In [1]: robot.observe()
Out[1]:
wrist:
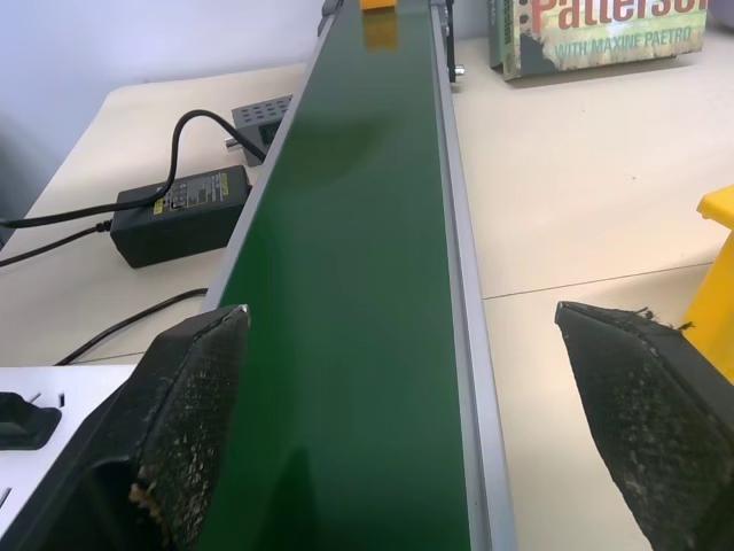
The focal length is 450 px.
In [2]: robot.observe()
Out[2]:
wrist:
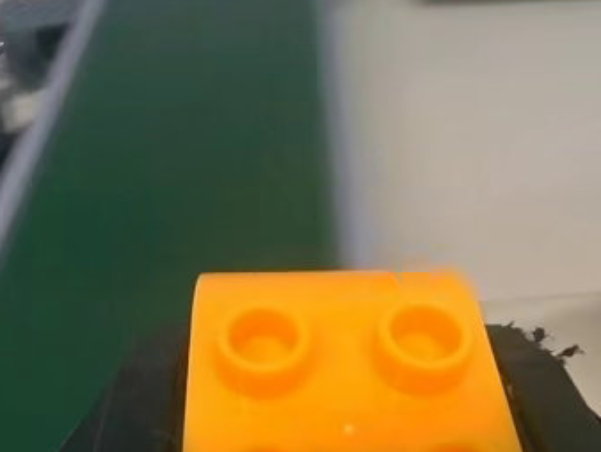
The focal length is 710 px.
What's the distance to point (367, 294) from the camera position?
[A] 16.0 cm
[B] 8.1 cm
[B] 8.1 cm
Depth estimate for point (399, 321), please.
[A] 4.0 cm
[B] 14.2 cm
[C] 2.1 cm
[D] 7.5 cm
[D] 7.5 cm
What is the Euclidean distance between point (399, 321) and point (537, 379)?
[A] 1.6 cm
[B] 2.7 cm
[A] 1.6 cm
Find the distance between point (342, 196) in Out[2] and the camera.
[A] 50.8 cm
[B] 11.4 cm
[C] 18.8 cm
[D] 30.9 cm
[C] 18.8 cm
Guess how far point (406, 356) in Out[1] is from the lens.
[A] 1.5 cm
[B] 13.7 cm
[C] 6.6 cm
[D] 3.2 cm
[B] 13.7 cm
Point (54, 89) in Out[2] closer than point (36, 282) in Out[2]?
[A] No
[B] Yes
[A] No
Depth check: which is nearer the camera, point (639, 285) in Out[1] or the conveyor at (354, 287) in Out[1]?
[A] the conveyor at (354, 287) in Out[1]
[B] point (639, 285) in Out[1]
[A] the conveyor at (354, 287) in Out[1]
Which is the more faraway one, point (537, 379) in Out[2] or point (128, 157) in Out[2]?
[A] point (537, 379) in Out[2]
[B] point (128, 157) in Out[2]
[B] point (128, 157) in Out[2]
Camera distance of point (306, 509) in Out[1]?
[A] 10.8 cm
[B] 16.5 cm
[A] 10.8 cm
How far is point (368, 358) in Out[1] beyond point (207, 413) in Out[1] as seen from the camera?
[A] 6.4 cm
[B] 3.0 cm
[A] 6.4 cm
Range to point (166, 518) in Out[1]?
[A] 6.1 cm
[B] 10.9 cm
[A] 6.1 cm
